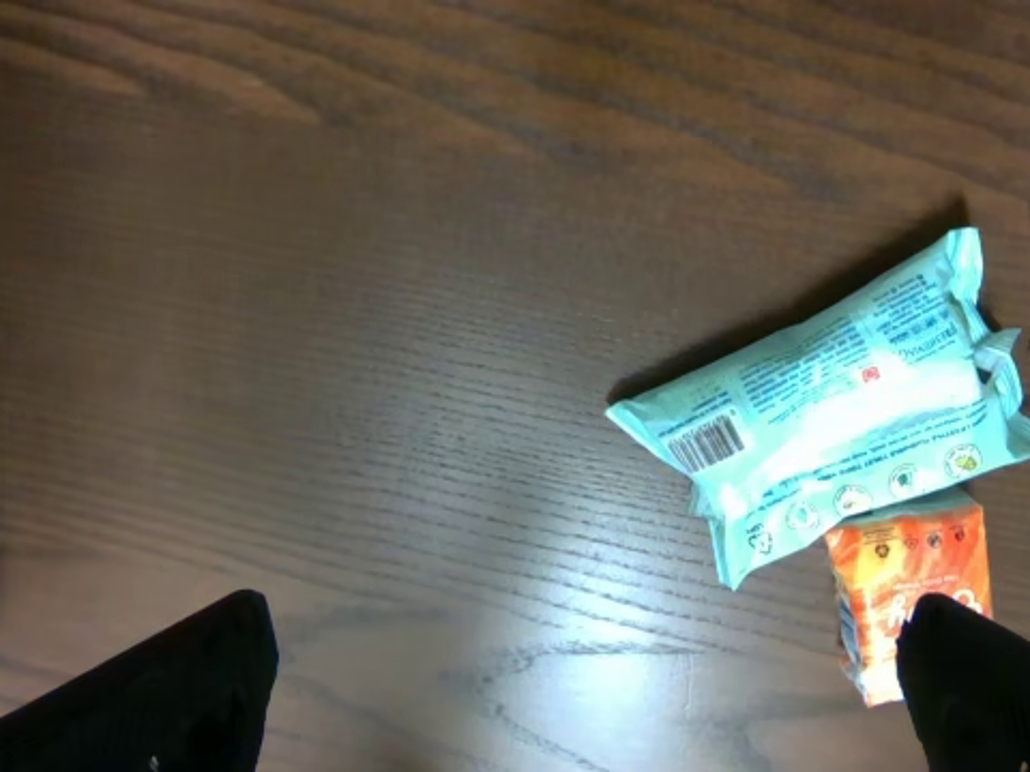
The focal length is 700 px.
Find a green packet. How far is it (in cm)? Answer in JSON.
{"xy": [855, 414], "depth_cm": 22.9}
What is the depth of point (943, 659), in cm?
8.4
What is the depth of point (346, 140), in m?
0.237
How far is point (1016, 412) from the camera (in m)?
0.236
